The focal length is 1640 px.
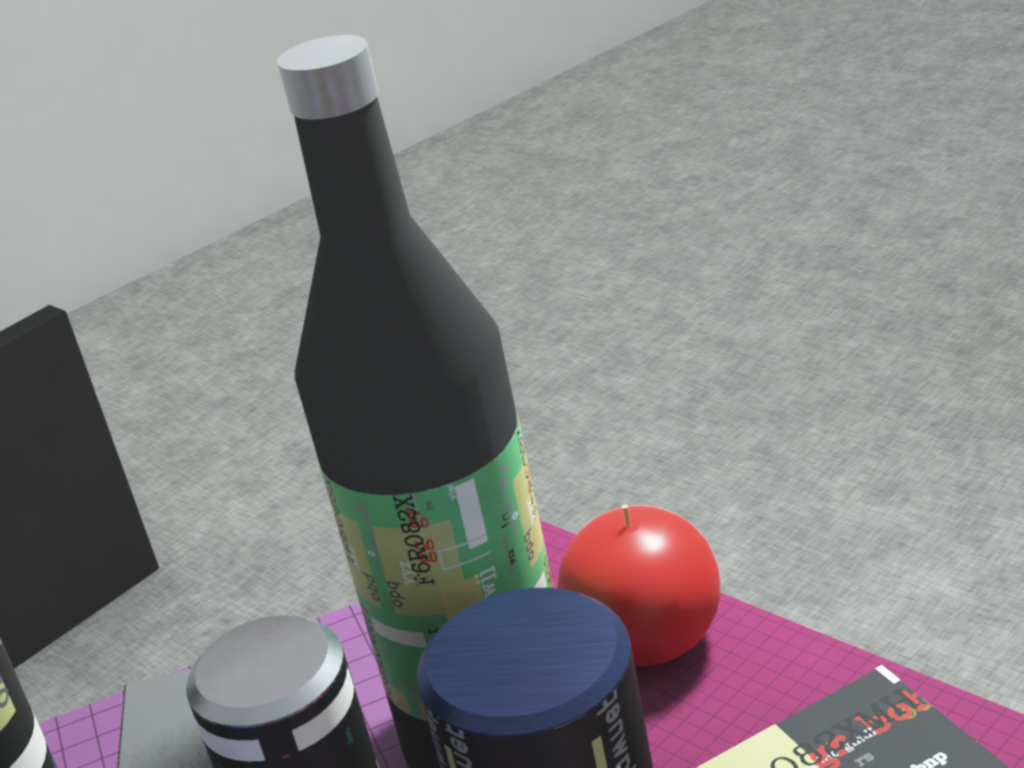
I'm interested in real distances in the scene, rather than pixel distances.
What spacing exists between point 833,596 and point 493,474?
1.530m

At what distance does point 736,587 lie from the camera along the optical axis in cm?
209.4

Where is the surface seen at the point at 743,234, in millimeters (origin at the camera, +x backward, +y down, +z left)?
(-2923, -267, -413)

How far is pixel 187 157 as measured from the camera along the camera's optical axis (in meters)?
3.212

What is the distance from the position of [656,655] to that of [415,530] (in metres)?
0.145

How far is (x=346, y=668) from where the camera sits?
543 mm

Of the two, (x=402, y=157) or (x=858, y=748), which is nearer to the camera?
(x=858, y=748)

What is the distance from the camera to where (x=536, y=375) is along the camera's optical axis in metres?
2.633

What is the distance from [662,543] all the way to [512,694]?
15.4 cm

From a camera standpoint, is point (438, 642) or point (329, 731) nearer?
point (329, 731)

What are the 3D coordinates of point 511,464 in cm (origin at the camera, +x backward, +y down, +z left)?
(-59.8, 2.9, 0.0)

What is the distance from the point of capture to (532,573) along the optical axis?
2.040 ft

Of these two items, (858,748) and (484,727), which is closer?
(484,727)

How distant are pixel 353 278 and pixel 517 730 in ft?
0.525

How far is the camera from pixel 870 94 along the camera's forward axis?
3351 mm

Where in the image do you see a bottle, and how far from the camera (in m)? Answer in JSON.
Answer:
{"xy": [401, 392], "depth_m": 0.560}

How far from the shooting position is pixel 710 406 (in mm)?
2465

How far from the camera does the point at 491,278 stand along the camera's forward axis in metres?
2.952
